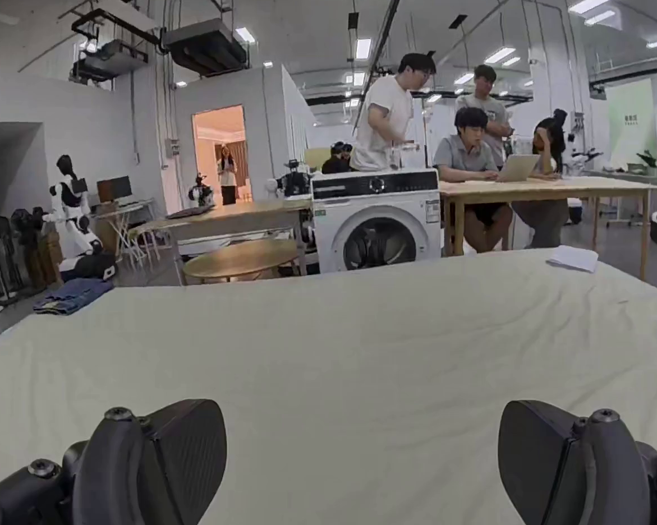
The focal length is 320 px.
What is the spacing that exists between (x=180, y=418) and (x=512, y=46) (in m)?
8.367

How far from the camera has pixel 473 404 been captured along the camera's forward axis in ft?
1.219

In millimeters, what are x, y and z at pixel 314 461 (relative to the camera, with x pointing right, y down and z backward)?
(-21, 231, -327)

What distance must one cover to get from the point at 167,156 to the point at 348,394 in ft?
21.098

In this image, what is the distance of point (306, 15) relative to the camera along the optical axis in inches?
256.48

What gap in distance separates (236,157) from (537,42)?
6.684m

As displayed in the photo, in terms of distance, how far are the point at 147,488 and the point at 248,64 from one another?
7061 millimetres

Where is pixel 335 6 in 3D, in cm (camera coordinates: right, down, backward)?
(1.7, -631.9, -623.8)

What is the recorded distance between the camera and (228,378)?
1.645ft

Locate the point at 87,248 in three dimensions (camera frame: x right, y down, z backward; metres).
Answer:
(-2.786, -0.143, -3.021)

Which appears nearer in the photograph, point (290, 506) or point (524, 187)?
point (290, 506)

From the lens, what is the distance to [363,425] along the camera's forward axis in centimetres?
37.5

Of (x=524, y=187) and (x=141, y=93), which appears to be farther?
(x=141, y=93)

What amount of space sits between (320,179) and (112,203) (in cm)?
456.5

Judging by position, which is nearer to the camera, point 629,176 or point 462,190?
point 462,190

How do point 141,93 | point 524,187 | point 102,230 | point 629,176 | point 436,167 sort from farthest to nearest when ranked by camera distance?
point 141,93 → point 102,230 → point 629,176 → point 436,167 → point 524,187

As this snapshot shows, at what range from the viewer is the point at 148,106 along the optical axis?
499.0 centimetres

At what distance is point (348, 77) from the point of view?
7.788 meters

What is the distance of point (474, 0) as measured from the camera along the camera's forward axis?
18.599 feet

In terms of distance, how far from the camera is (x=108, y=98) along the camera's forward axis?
4.512 meters

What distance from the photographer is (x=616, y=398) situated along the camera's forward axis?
11.55 inches

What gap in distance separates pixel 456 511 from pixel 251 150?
21.169 ft

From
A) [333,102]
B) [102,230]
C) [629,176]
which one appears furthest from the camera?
[333,102]
